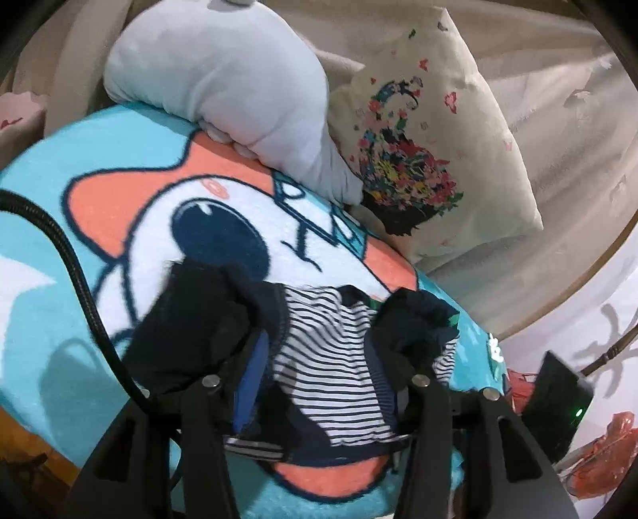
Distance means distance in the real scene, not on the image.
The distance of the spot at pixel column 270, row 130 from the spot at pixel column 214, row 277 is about 207 mm.
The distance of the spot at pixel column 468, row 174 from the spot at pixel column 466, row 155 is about 26 mm.
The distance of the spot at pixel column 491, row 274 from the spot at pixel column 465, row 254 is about 82 mm.
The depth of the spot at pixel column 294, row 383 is 153 mm.
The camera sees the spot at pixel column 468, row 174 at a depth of 253 mm.
